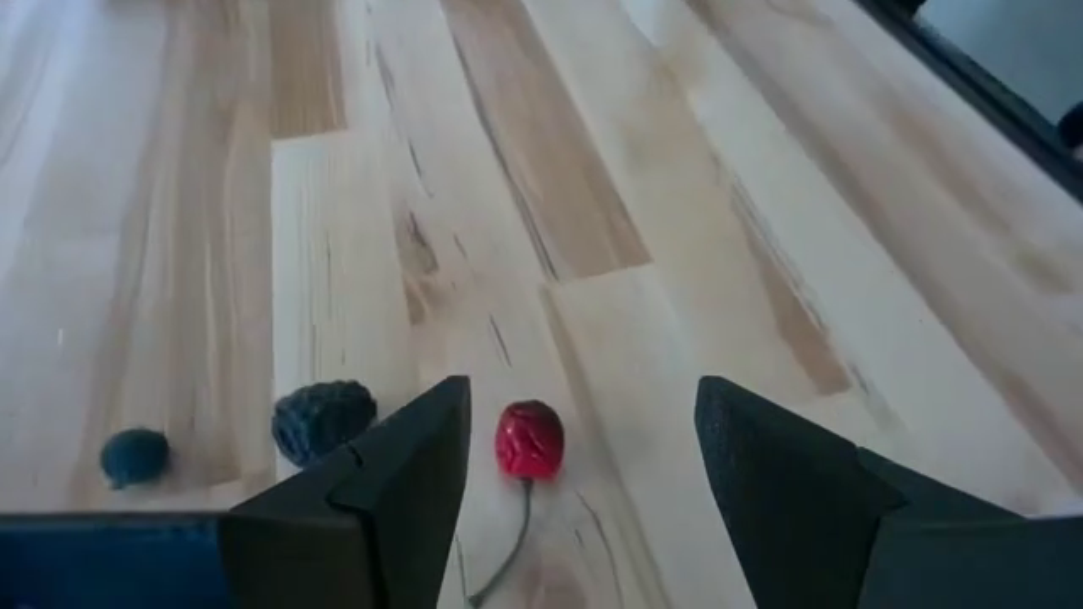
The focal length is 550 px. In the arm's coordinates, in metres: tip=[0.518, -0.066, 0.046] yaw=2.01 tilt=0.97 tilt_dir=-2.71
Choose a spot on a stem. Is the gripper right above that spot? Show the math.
Stem: at (527, 504)
Where the gripper would land: (580, 491)
Error right in the picture ≈ -0.015 m
Error up in the picture ≈ -0.004 m
Picture right, in the arm's axes = (cos(yaw), sin(yaw)) = (cos(2.01), sin(2.01)) = (-0.425, 0.905)
Picture up, in the arm's axes = (-sin(yaw), cos(yaw)) = (-0.905, -0.425)
Move = error right · picture right + error up · picture up = -0.015 · (-0.425, 0.905) + (-0.004) · (-0.905, -0.425) = (0.010, -0.012) m
Goal = tip + move = (0.518, -0.066) + (0.010, -0.012) = (0.528, -0.078) m
Length of the move = √(0.010² + (-0.012)²) = 0.016 m
Lined up (within 0.02 m)? 0.016 < 0.02, so yes
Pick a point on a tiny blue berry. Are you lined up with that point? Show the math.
Tiny blue berry: at (134, 455)
Where the gripper would land: (580, 491)
Error right in the picture ≈ -0.120 m
Error up in the picture ≈ 0.006 m
Picture right, in the arm's axes = (cos(yaw), sin(yaw)) = (cos(2.01), sin(2.01)) = (-0.425, 0.905)
Picture up, in the arm's axes = (-sin(yaw), cos(yaw)) = (-0.905, -0.425)
Move = error right · picture right + error up · picture up = -0.120 · (-0.425, 0.905) + 0.006 · (-0.905, -0.425) = (0.046, -0.111) m
Goal = tip + move = (0.518, -0.066) + (0.046, -0.111) = (0.564, -0.177) m
Length of the move = √(0.046² + (-0.111)²) = 0.120 m
Lined up (within 0.02 m)? 0.120 ≥ 0.02, so no
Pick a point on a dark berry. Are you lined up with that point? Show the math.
Dark berry: at (322, 420)
Where the gripper would land: (580, 491)
Error right in the picture ≈ -0.069 m
Error up in the picture ≈ 0.013 m
Picture right, in the arm's axes = (cos(yaw), sin(yaw)) = (cos(2.01), sin(2.01)) = (-0.425, 0.905)
Picture up, in the arm's axes = (-sin(yaw), cos(yaw)) = (-0.905, -0.425)
Move = error right · picture right + error up · picture up = -0.069 · (-0.425, 0.905) + 0.013 · (-0.905, -0.425) = (0.018, -0.068) m
Goal = tip + move = (0.518, -0.066) + (0.018, -0.068) = (0.536, -0.134) m
Length of the move = √(0.018² + (-0.068)²) = 0.070 m
Lined up (within 0.02 m)? 0.070 ≥ 0.02, so no
